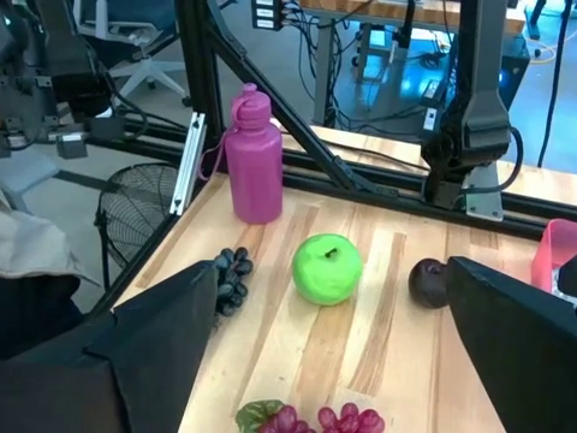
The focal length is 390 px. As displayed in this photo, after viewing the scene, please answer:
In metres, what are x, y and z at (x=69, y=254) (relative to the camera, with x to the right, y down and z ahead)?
(-0.456, 0.079, 0.828)

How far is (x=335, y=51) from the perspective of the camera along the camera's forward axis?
65.13 inches

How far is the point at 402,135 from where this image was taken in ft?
7.188

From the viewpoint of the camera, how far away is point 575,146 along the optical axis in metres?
2.253

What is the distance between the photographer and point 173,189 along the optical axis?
1.924 feet

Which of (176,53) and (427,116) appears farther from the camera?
(176,53)

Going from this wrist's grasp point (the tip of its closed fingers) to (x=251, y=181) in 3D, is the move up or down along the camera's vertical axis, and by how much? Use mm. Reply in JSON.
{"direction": "up", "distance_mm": 63}

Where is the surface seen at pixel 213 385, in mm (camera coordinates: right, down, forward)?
(-76, 171, 400)

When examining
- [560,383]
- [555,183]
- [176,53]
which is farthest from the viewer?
[176,53]

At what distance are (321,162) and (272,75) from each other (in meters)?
2.063

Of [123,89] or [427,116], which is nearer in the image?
[427,116]

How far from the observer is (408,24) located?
1373 millimetres

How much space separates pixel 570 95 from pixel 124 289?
3.302m

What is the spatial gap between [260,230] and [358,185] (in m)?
0.160

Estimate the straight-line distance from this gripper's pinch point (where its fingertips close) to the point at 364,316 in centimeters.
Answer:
36.8

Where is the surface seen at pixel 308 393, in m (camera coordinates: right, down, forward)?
(0.020, 0.178, 0.393)

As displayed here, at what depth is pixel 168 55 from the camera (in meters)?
2.804

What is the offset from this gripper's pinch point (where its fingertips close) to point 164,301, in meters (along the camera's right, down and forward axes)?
(-0.039, -0.001, -0.030)

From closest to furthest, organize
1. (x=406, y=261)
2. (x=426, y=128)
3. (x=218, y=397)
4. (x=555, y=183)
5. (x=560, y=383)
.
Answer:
(x=560, y=383) < (x=218, y=397) < (x=406, y=261) < (x=555, y=183) < (x=426, y=128)

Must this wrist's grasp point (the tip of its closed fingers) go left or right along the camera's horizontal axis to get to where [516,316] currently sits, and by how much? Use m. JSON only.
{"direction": "right", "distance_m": 0.031}

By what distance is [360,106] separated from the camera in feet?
7.966

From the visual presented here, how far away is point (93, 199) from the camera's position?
182.7 cm

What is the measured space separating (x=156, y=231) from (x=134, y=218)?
0.686 m

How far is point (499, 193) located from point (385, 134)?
67.40 inches

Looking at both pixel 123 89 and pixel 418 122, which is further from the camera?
pixel 123 89

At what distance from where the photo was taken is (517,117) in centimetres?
247.6

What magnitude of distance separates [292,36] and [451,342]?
289.7 centimetres
